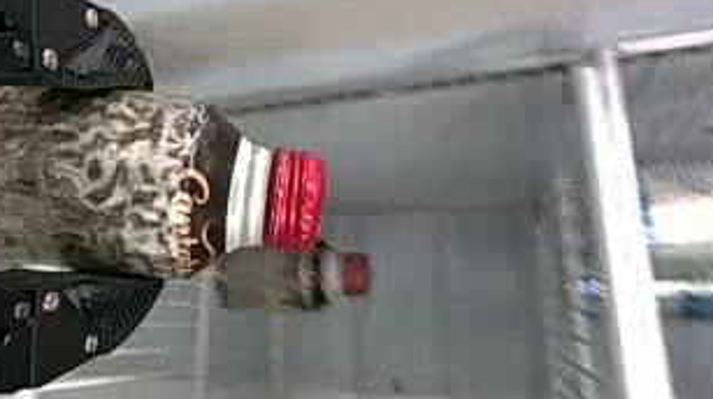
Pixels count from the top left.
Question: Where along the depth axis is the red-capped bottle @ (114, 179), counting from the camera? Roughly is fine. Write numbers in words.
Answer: Fourteen centimetres.

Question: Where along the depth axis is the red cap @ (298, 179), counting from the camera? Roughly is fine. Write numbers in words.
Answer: Fifteen centimetres.

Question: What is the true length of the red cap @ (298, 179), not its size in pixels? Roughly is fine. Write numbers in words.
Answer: Three centimetres.

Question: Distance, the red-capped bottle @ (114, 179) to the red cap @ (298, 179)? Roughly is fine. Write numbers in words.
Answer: Five centimetres.

